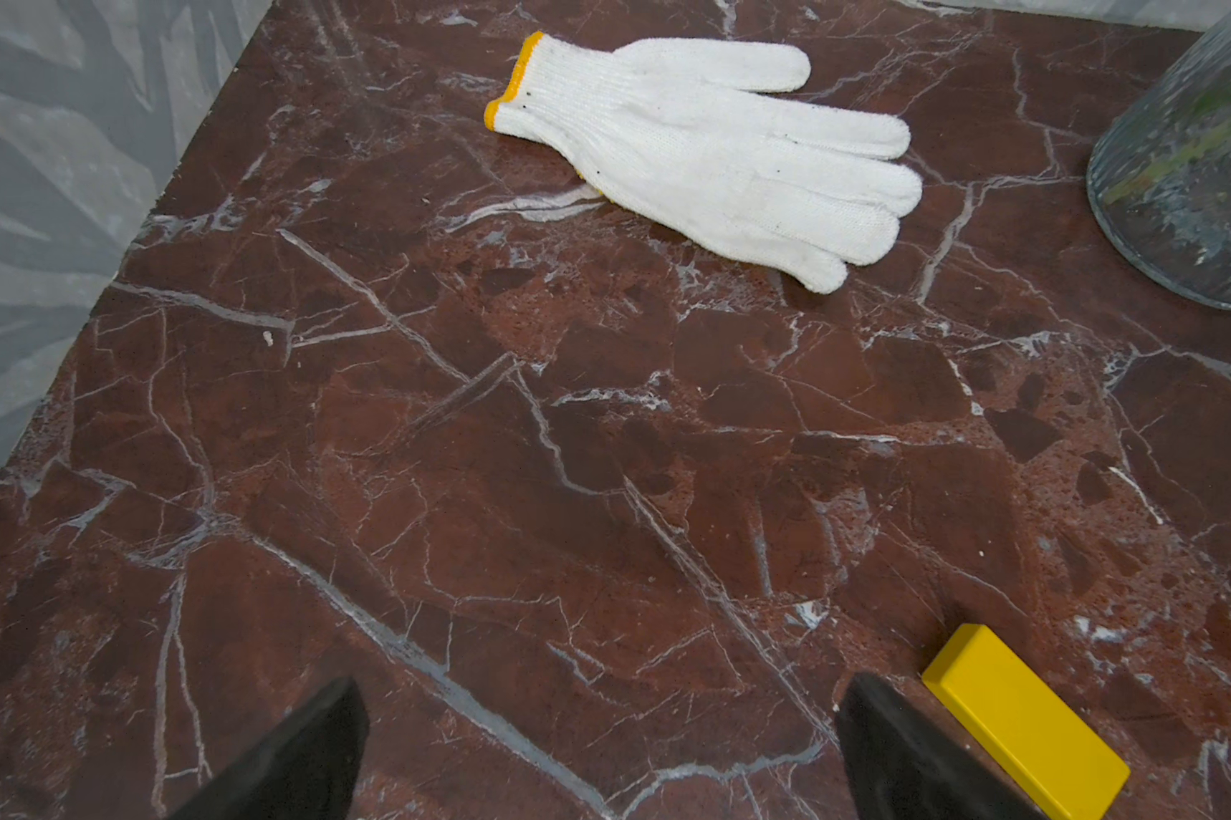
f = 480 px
how wide would u say the yellow block near <1037, 738> is
[centimetres] Roughly is fine. -> 3 cm.
